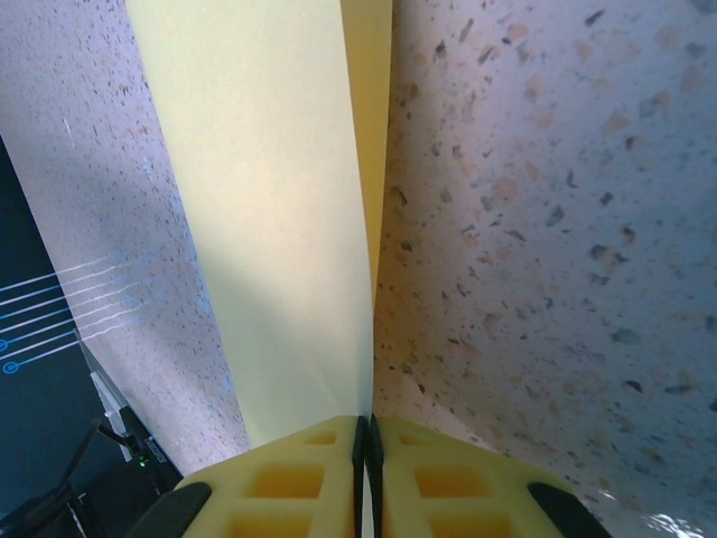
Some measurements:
What planar move lines the claw up with the paper at 248,75, no forward motion in cm? Format: JSON Use signs: + is right and down.
=> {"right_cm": -2.8, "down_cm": -6.9}
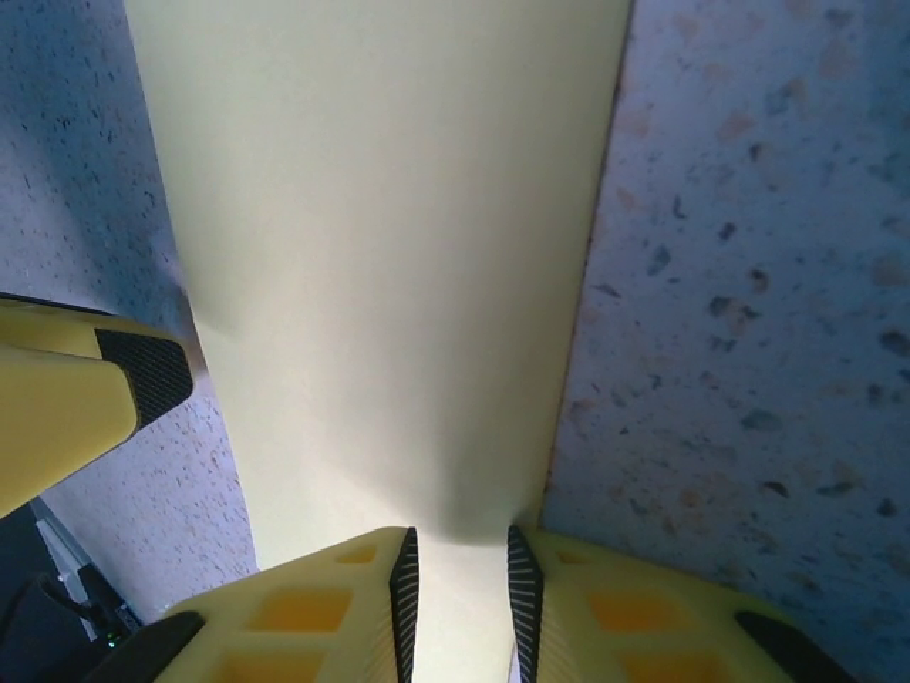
What planar move lines the claw up with the yellow slab at 380,167, no forward motion in cm? Format: JSON Use signs: + is right and down.
=> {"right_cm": -1.3, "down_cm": -6.0}
